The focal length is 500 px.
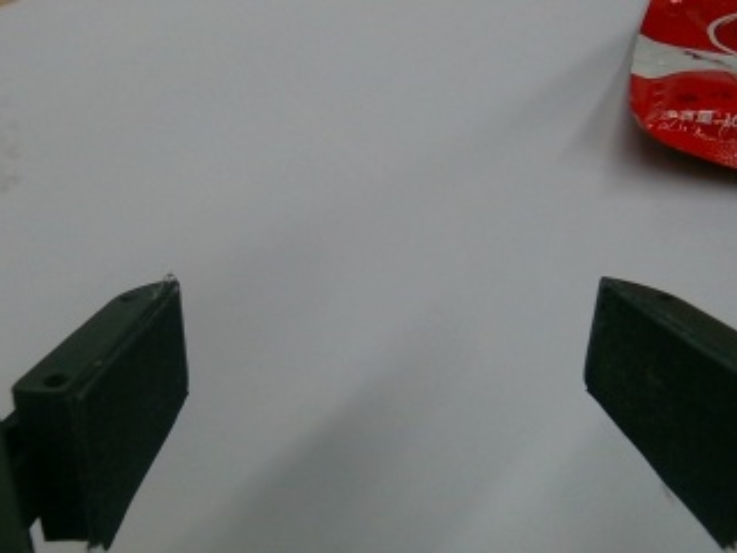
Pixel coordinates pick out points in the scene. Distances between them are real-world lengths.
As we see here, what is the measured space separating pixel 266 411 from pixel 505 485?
7.3 cm

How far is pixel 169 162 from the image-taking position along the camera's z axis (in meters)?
0.223

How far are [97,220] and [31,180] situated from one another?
4.6cm

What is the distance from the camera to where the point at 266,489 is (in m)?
0.140

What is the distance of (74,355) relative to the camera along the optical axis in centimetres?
6.9

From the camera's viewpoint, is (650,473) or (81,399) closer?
(81,399)

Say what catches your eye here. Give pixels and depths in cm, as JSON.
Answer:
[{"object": "red packet", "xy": [735, 93], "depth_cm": 21.5}]

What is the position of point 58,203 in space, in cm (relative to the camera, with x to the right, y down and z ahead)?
(-13.4, -3.1, 20.5)

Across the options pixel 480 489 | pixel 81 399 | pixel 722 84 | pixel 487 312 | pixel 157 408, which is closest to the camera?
pixel 81 399

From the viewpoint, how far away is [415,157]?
227mm

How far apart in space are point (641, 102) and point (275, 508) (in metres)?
0.217

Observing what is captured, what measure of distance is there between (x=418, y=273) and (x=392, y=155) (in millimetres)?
67

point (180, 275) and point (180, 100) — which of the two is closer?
point (180, 275)

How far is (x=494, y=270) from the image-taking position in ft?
0.620

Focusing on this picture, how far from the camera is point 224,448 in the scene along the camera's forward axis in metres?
0.146

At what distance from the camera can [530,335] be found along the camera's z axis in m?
0.173

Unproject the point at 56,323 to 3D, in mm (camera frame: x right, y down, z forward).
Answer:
(-112, 17, 170)

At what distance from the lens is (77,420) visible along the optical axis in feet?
0.203
